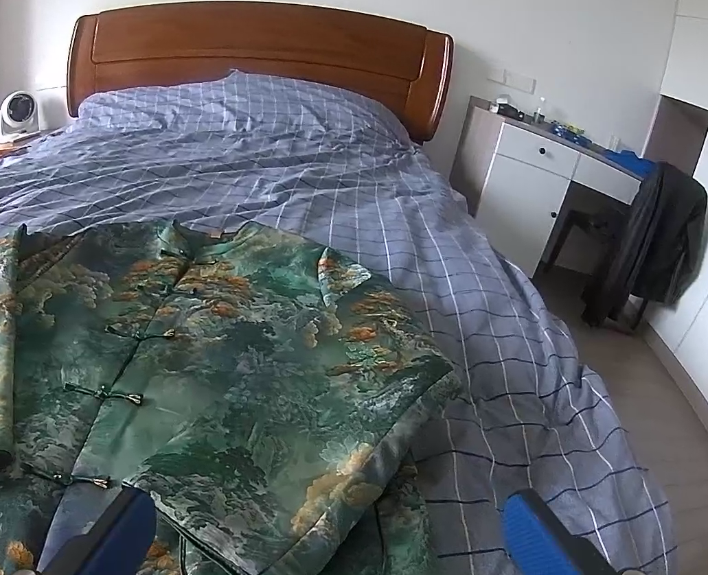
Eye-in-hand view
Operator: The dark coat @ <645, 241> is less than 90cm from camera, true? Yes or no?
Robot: No
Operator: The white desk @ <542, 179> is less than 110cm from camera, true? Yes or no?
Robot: No
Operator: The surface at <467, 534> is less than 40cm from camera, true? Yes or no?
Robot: Yes
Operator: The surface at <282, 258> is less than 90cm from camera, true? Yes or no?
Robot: Yes
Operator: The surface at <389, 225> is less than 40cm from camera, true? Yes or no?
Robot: No
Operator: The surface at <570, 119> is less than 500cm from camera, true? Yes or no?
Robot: Yes
